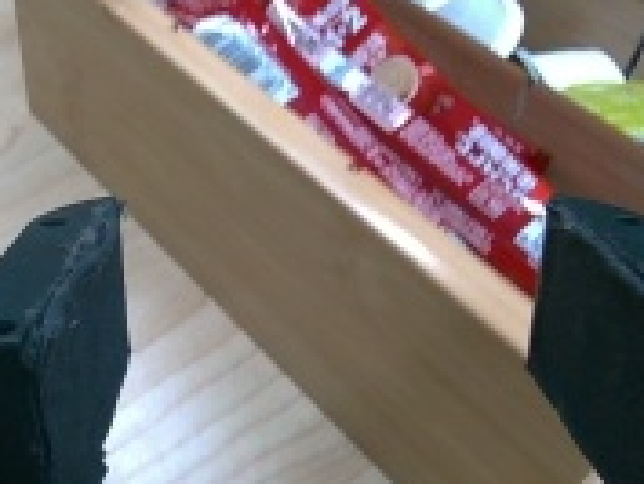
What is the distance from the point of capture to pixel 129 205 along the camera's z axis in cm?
26.1

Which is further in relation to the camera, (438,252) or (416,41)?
(416,41)

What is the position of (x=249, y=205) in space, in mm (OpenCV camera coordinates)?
(-19, -9, 205)

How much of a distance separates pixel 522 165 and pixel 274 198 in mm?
72

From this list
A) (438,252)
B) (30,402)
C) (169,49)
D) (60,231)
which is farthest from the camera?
(169,49)

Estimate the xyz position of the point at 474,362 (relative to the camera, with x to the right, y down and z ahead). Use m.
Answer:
(0.031, 0.025, 0.164)

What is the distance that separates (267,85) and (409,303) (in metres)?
0.073

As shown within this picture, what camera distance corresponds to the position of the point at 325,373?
0.212 meters

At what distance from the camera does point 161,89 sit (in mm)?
214

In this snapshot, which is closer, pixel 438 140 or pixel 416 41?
pixel 438 140

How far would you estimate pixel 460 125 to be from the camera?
223 mm

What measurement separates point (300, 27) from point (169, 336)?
0.098 metres

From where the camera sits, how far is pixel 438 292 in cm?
16.3

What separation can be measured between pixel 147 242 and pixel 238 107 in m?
0.081

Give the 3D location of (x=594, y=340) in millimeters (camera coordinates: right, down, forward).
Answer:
(33, 12, 97)

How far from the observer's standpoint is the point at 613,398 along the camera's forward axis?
0.092 meters

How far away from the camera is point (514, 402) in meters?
0.160

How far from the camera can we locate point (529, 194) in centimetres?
21.5

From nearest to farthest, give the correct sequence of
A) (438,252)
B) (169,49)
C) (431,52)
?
(438,252)
(169,49)
(431,52)

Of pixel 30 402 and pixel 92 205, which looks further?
pixel 92 205

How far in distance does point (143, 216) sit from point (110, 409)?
0.536 feet

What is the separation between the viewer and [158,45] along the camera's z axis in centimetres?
20.6

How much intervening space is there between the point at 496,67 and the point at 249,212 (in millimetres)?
82
